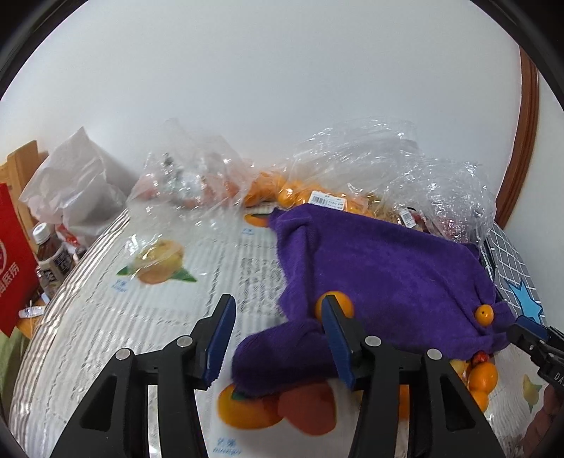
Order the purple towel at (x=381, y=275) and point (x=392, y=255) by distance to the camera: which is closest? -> The purple towel at (x=381, y=275)
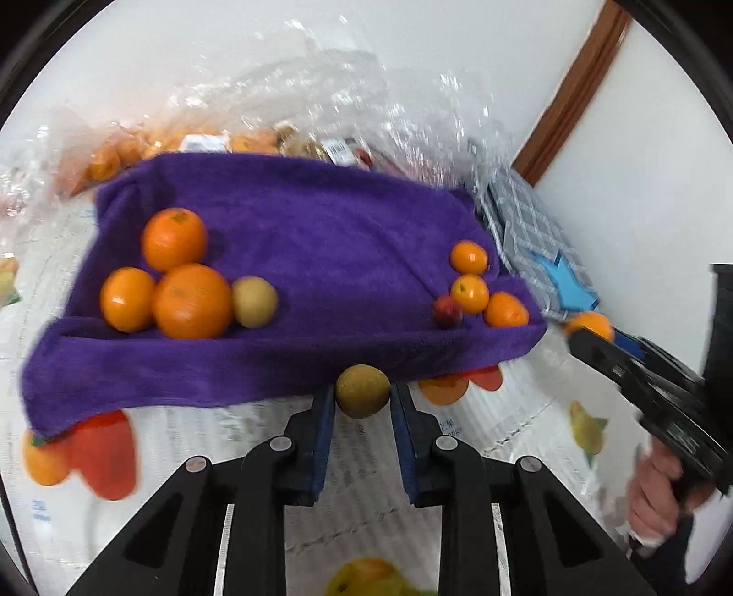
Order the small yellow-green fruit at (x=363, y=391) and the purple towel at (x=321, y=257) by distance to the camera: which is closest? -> The small yellow-green fruit
